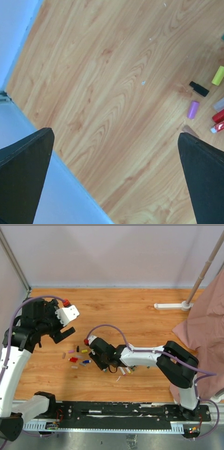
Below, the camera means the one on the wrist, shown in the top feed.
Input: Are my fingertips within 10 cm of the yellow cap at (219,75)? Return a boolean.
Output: false
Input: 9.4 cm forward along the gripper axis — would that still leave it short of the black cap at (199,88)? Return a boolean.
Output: true
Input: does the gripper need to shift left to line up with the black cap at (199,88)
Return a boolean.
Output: false
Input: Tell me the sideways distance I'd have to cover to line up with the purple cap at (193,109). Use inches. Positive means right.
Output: 5.1
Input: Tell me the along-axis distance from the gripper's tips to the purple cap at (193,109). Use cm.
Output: 15.4
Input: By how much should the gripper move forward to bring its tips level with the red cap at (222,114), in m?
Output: 0.136
